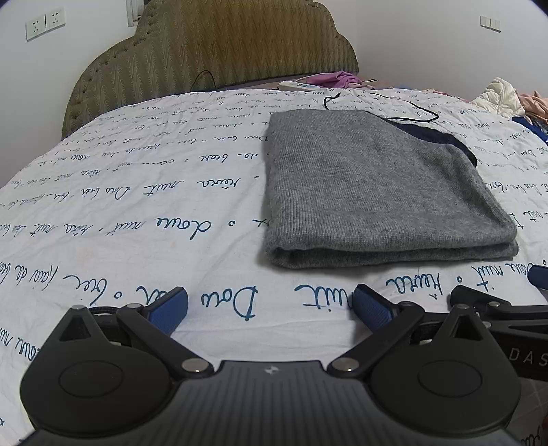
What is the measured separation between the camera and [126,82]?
0.778m

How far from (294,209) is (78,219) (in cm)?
21.9

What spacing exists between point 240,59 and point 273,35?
283 millimetres

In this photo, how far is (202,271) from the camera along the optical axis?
15.9cm

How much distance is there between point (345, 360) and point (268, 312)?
0.256ft

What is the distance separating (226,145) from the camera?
0.326 metres

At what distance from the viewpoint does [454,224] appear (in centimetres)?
15.2

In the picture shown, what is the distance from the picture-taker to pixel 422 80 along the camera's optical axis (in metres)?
1.492

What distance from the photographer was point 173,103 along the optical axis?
604 millimetres

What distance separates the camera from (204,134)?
1.222 feet

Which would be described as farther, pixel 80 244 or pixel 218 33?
pixel 218 33

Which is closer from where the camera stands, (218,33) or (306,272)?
(306,272)

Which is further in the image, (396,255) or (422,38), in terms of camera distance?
(422,38)

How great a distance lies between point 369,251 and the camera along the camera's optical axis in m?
0.152

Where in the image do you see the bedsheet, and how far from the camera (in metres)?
[137, 213], 0.209 metres

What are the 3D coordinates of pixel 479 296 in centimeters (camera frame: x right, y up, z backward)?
(11.9, -4.0, -10.6)

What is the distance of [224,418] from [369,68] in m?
2.407

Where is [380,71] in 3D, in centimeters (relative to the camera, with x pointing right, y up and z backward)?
(92.2, 131.9, -172.9)
